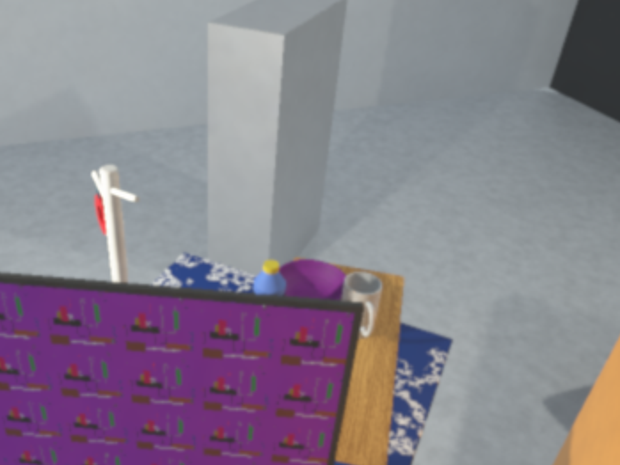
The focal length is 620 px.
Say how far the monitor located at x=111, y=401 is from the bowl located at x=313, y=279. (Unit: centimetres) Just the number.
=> 73.7
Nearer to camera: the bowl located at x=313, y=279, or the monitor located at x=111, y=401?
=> monitor
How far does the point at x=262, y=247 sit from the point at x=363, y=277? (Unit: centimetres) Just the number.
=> 131.8
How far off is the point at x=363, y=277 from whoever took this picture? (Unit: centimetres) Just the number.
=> 125.3
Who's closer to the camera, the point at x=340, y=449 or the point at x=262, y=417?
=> point at x=262, y=417
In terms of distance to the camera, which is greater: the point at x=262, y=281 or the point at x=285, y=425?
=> point at x=262, y=281
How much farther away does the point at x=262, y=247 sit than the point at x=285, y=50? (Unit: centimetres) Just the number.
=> 42.0
